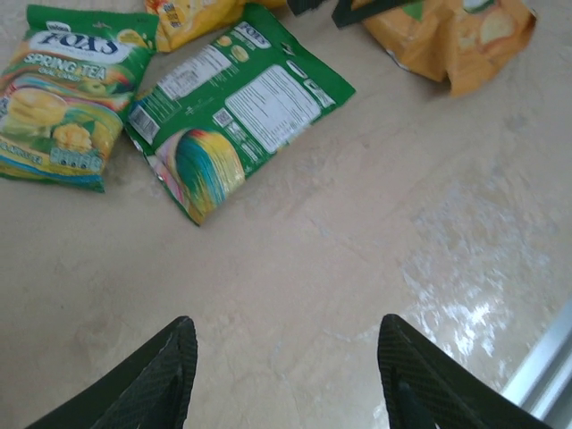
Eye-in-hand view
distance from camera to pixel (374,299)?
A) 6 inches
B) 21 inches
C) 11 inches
C
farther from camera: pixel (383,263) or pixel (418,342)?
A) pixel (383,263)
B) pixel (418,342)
A
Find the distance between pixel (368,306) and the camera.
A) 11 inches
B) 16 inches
A
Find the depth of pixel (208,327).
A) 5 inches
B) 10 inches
B
